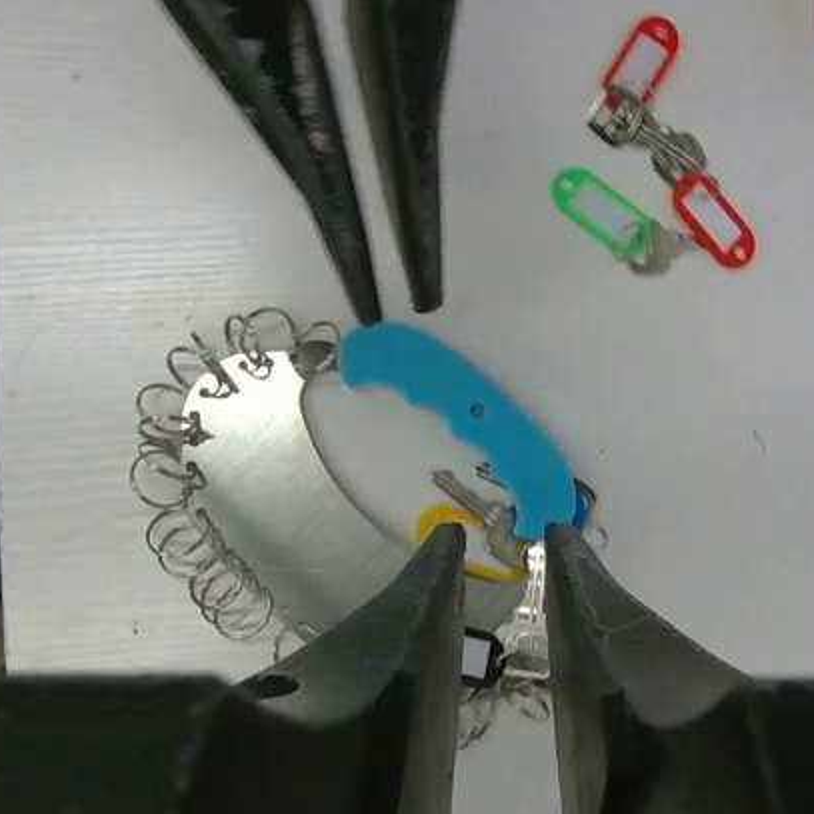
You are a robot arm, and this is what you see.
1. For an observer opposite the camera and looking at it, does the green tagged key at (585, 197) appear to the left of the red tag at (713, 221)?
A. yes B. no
B.
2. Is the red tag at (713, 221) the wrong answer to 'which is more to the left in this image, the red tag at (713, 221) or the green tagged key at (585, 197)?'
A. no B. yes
B.
